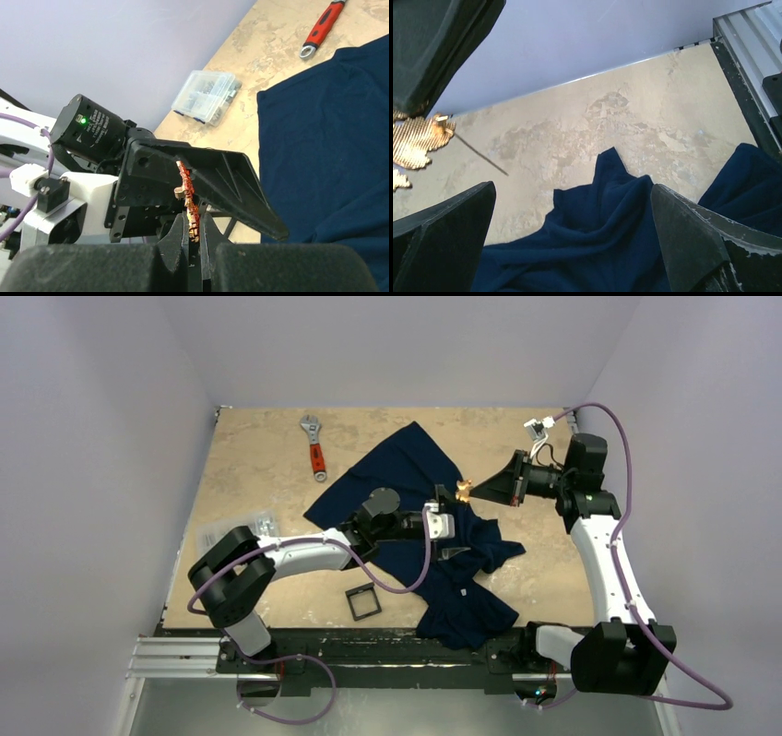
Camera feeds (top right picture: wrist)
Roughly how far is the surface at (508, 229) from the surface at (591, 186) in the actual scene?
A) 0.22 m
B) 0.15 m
B

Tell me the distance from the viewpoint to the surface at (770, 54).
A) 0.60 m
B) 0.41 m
B

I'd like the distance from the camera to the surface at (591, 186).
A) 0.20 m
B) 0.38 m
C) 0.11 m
B

